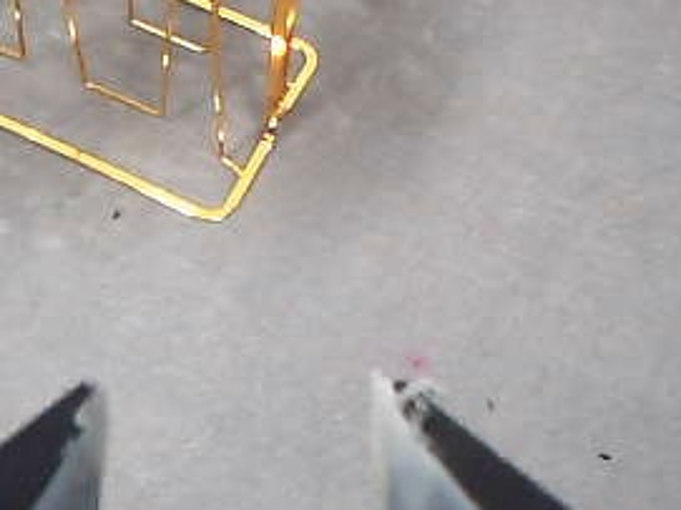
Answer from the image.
> Depth estimate for the point at <49, 106>, please.
Approximately 55.9 centimeters
> Estimate how far the point at <518, 64> lies from the point at <307, 363> in the physical scene.
Approximately 21.9 centimeters
> Of the point at <621, 43> and the point at <307, 363>, which lies nearer to the camera?
The point at <307, 363>
> Distance of the point at <631, 255> from the lens?
Approximately 56.5 centimeters
> Quick one: depth of the point at <425, 242>?
Approximately 55.2 centimeters
> Q: distance between the point at <410, 270> and the point at <621, 43>?
Approximately 20.0 centimeters
> depth from camera for the point at <518, 64>
Approximately 62.0 centimeters
> Distance between the point at <631, 255> and the point at <425, 242> please
Approximately 10.2 centimeters
